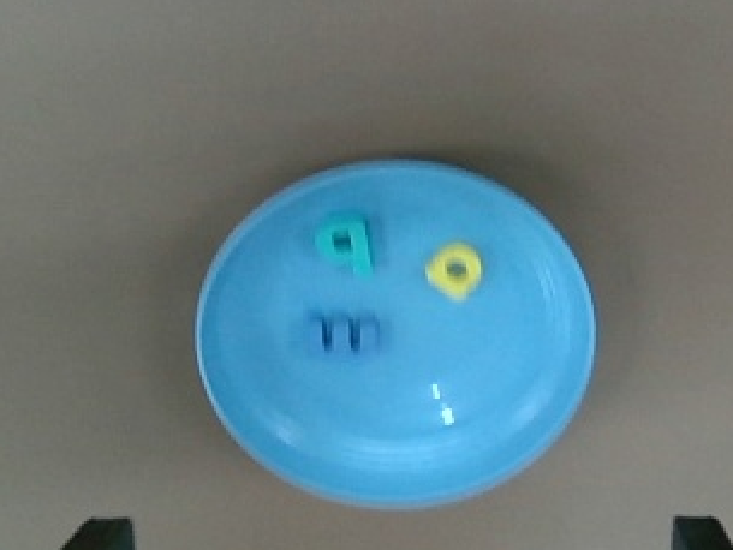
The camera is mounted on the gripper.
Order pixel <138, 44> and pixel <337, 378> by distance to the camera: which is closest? Pixel <138, 44>.
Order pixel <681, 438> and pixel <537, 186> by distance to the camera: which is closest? Pixel <537, 186>.
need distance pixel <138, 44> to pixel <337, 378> 20 cm.
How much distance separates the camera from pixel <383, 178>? 44 cm.
